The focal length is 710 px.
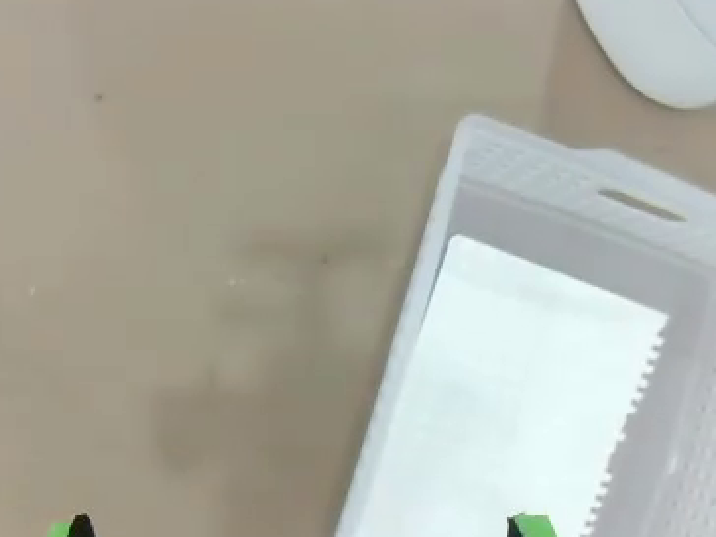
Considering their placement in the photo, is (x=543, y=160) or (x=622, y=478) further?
(x=622, y=478)

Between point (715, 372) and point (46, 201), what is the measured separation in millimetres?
398

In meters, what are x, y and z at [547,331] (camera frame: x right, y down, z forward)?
(0.106, 0.034, 0.388)

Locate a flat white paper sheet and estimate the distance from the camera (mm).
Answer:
[522,408], 386 mm

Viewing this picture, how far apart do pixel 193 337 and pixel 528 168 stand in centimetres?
19.3

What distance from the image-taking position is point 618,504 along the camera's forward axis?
39.2cm

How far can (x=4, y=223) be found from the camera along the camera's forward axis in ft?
1.194

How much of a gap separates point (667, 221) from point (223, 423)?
0.855 feet

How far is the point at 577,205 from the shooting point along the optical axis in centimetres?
37.1

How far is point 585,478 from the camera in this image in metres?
0.389

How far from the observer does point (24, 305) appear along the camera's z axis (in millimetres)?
363

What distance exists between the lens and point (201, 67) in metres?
0.380

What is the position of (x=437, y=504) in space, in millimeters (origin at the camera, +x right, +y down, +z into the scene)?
(45, 130, 379)

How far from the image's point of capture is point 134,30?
376 millimetres

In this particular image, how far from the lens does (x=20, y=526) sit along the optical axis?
14.03 inches

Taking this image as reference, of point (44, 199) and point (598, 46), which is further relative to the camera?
point (598, 46)

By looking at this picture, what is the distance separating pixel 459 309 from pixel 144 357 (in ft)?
0.562

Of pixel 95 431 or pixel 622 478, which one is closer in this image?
pixel 95 431
